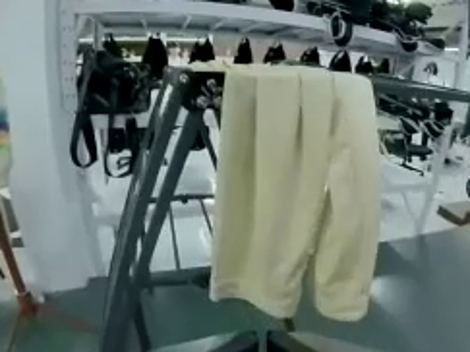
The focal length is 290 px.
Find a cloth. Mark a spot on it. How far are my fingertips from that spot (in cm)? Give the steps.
Where the fingertips would meet: pixel (276, 322), depth ≈ 11.0 cm
Cloth: pixel (298, 196), depth ≈ 44.0 cm
Ahead = object depth − fingertip depth = 44.0 − 11.0 = 33.0 cm
Right of the fingertips ≈ 5.7 cm
Down from the fingertips ≈ -4.1 cm
Straight-line distance = √(ahead² + right² + down²) = √(33.0² + 5.7² + (-4.1)²) = 33.7 cm
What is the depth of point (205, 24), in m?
1.47
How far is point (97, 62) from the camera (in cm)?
90.2
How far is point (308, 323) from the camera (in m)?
1.10
